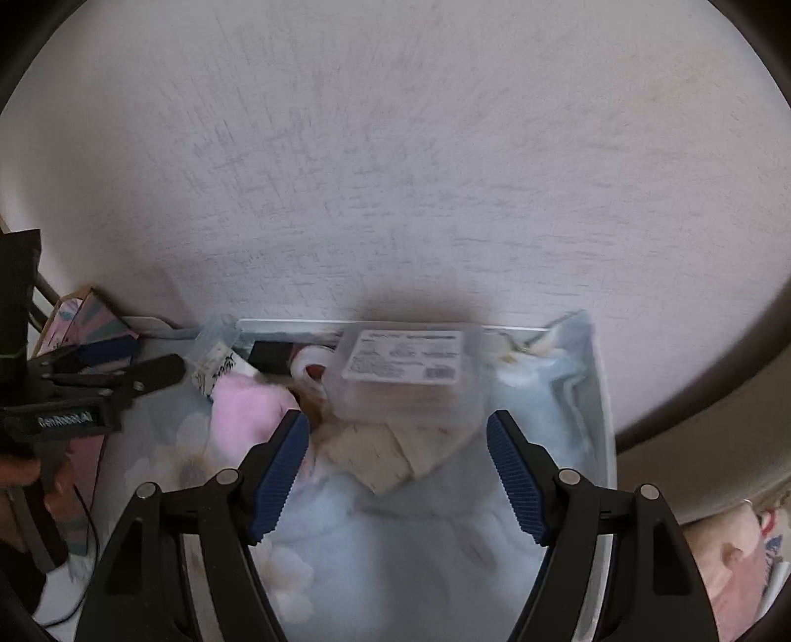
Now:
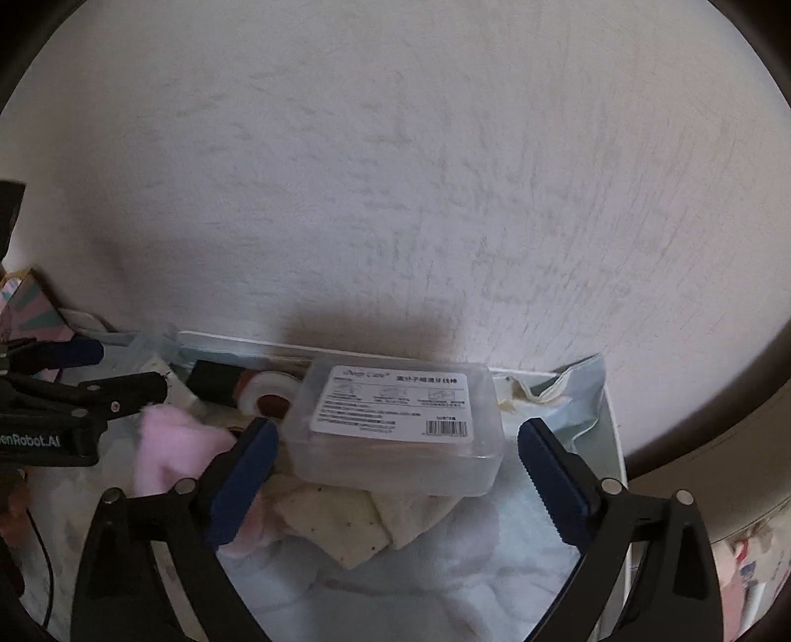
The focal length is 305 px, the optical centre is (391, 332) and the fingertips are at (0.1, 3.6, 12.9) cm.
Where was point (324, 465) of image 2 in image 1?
[354, 409]
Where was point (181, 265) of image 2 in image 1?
[227, 271]
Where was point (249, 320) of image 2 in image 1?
[294, 305]
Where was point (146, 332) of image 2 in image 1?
[209, 324]
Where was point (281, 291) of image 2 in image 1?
[316, 280]
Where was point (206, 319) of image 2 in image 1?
[259, 308]
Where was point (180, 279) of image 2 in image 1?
[229, 281]
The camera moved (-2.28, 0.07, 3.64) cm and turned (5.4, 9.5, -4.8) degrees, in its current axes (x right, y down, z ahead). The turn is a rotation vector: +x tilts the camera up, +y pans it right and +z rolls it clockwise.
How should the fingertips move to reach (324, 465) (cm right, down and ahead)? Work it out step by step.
Same point in image 1: (354, 409)
Lens distortion: too large to triangulate
Depth by eye ≈ 9.8 cm
Right of the camera ≈ -2.4 cm
Down from the camera ≈ 4.7 cm
Offset = (right, down, depth) - fingertips = (-2.4, 4.7, 9.8) - (0.1, 3.6, 12.9) = (-2.5, 1.1, -3.1) cm
Would the fingertips close on that exact spot? maybe
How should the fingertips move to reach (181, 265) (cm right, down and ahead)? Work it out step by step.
Same point in image 1: (227, 271)
Lens distortion: too large to triangulate
Depth by eye ≈ 15.1 cm
Right of the camera ≈ -12.9 cm
Down from the camera ≈ -4.1 cm
Offset = (right, down, depth) - fingertips = (-12.9, -4.1, 15.1) - (0.1, 3.6, 12.9) = (-13.0, -7.7, 2.2) cm
Would the fingertips close on that exact spot? no
